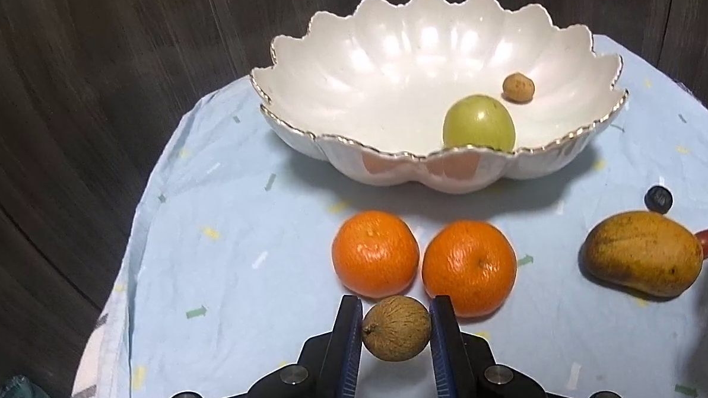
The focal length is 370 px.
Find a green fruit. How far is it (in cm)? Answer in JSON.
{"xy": [476, 120], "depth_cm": 21.4}
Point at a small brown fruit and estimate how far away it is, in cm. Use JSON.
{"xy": [397, 325], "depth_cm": 10.6}
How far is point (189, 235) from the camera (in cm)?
22.8
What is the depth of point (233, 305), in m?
0.19
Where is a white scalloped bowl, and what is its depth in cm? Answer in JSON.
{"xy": [361, 93], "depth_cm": 32.3}
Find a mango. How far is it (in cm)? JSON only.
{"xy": [641, 251], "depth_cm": 15.8}
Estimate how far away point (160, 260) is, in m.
0.21
